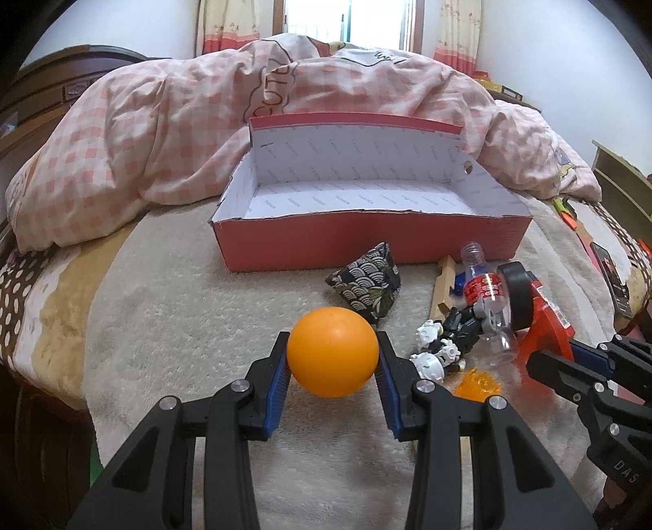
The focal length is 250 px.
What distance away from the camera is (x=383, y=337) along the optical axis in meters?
0.112

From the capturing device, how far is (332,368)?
3.38 inches

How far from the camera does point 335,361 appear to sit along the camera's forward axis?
0.086 m

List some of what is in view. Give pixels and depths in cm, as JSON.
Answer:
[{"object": "open red cardboard box", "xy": [367, 241], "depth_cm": 18.2}, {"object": "pink checked duvet", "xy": [163, 135], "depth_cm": 22.3}, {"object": "plastic bottle", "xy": [485, 294], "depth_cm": 14.3}, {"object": "orange ball", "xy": [332, 352], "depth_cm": 8.7}, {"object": "patterned pyramid pouch", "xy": [367, 281], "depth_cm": 15.0}]

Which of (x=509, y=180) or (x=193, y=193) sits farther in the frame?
(x=509, y=180)

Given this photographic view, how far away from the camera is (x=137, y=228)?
239 millimetres

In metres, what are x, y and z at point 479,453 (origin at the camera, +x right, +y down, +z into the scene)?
(0.048, 0.058, 0.054)

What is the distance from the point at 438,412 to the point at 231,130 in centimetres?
34.3

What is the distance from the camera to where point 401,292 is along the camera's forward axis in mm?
182

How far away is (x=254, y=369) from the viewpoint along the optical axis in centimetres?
8.9

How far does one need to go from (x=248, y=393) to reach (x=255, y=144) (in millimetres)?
278

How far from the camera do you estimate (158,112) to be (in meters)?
0.208

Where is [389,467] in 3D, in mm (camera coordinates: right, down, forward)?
(30, 99, 96)

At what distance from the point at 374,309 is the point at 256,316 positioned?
7.8cm

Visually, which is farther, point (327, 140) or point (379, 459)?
point (327, 140)

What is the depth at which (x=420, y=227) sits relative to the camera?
176 mm

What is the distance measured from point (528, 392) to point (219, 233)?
24.6 centimetres

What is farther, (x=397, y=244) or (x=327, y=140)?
(x=327, y=140)
